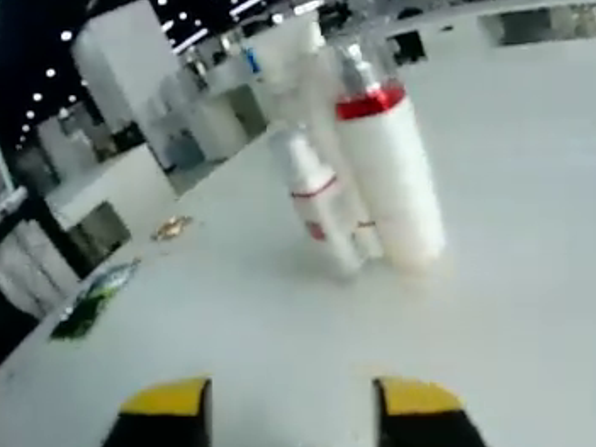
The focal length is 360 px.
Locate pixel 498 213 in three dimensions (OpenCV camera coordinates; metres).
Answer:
(0.158, -0.008, 0.249)

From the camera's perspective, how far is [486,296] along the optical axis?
19.3cm

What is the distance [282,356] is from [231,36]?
5.956m

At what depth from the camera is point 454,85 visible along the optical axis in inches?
22.04

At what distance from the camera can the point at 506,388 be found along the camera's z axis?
14.0 cm

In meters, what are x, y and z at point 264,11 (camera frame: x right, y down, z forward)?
(-0.564, -3.587, 5.221)

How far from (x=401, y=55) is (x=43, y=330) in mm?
3320

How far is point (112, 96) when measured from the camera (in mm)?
3986

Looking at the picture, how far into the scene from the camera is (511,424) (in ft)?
0.405

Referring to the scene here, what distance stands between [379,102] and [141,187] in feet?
6.445

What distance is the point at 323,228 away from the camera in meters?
0.234

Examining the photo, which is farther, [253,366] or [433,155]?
[433,155]

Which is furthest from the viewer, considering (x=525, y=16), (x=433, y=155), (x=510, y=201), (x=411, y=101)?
(x=525, y=16)

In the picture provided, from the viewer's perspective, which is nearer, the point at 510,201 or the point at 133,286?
the point at 510,201

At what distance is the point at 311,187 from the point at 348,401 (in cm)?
13.0

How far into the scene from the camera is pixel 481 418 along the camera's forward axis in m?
0.134

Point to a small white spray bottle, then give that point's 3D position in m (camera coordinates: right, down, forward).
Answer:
(320, 201), at (0.014, -0.014, 0.225)

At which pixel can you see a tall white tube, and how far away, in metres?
(318, 101), 0.215 metres

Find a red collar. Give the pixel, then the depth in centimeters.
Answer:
[371, 102], 18.5 centimeters

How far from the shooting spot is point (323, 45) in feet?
0.639
